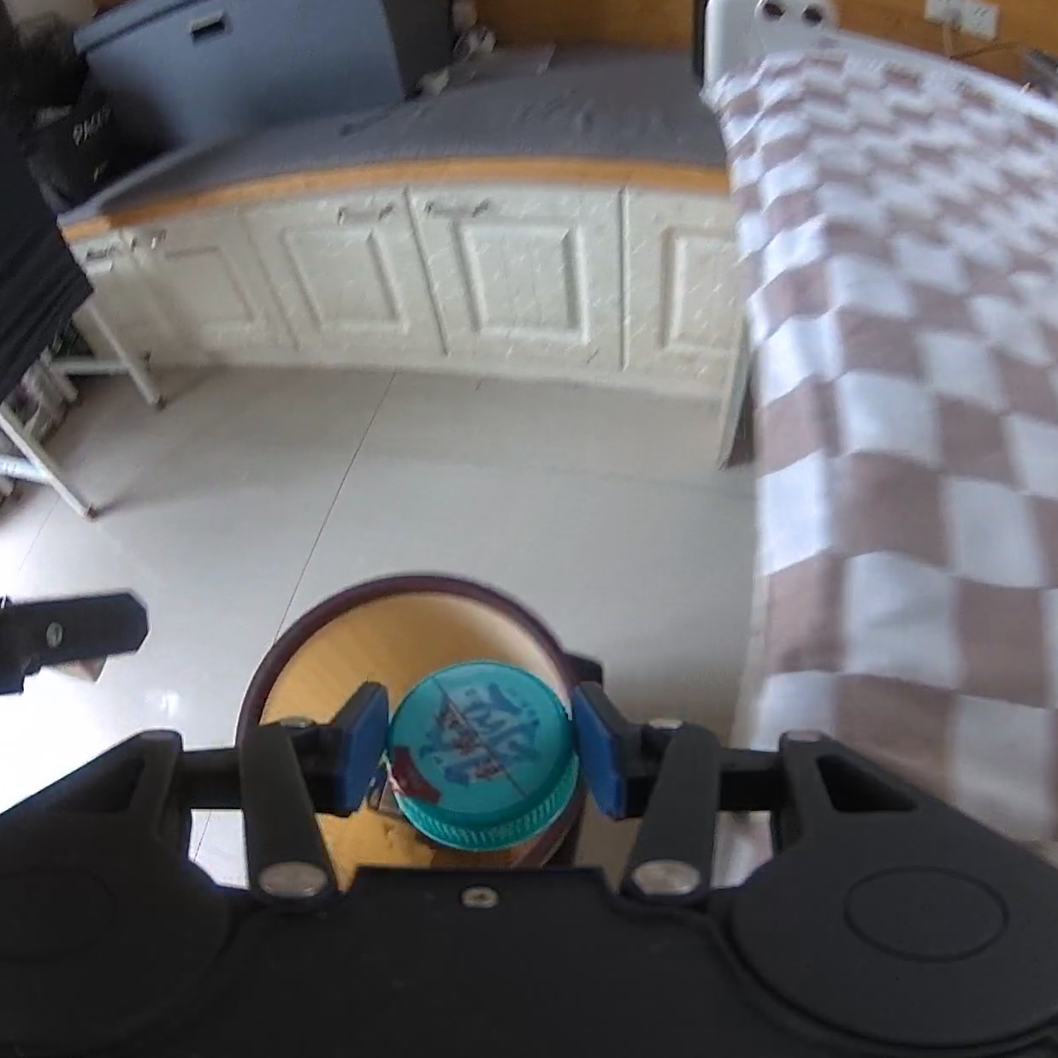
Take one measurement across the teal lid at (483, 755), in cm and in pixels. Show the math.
Actual span ~ 3.9 cm
Opposite edges: (387, 774), (573, 739)
Span in pixels = sqrt((573 - 387)**2 + (774 - 739)**2) = 189 px
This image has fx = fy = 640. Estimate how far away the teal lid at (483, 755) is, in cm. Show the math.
Depth = focal length * actual span / span in pixels = 640 * 3.9 / 189 = 13.2 cm
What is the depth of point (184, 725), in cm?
96.6
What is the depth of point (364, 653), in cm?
51.1
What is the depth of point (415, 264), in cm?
104.5
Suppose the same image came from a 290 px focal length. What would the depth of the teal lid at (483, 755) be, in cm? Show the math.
Depth = focal length * actual span / span in pixels = 290 * 3.9 / 189 = 6.0 cm
